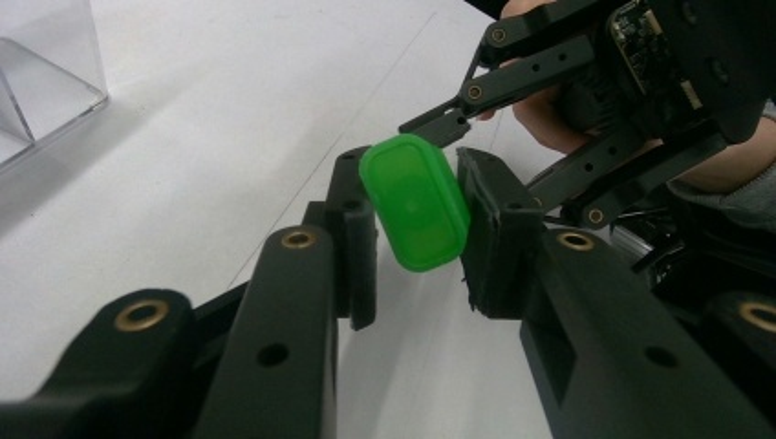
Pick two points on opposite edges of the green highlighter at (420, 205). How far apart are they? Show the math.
True size ≈ 3.1 cm
Endpoints: (391, 140), (445, 262)
Size in the image = √((445 − 391)² + (262 − 140)²) = 133 px
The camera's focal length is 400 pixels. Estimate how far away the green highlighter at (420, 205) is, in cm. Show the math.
Distance = focal length × true size ÷ size in the image = 400 × 3.1 ÷ 133 = 9.3 cm
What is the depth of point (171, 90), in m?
0.208
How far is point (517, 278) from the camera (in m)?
0.085
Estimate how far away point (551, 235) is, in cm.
8.1
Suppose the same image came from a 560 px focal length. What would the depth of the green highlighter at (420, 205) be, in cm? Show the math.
Distance = focal length × true size ÷ size in the image = 560 × 3.1 ÷ 133 = 13.1 cm
